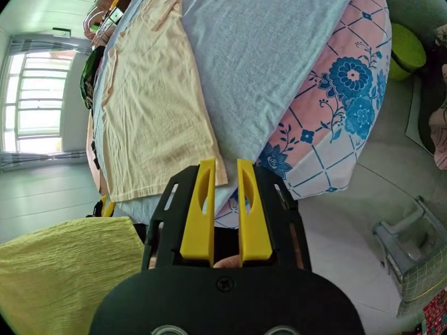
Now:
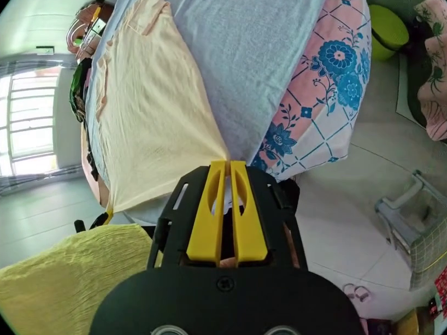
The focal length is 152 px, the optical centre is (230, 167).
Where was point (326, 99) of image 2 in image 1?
[331, 124]
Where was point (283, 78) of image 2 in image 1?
[286, 95]
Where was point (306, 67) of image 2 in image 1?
[314, 85]
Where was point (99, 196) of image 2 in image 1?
[99, 184]
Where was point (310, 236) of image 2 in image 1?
hidden
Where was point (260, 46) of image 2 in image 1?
[265, 55]
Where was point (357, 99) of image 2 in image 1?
[367, 127]
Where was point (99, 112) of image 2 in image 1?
[105, 102]
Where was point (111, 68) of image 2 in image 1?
[120, 59]
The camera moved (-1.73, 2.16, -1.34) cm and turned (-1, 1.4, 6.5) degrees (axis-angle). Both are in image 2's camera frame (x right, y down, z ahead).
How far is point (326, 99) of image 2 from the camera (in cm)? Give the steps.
Match in image 1: (331, 124)
Lens distortion: too large to triangulate
Depth by eye ≈ 15.2 cm
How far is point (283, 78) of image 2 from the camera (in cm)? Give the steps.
Match in image 1: (286, 95)
Lens distortion: too large to triangulate
Depth by eye ≈ 16.4 cm
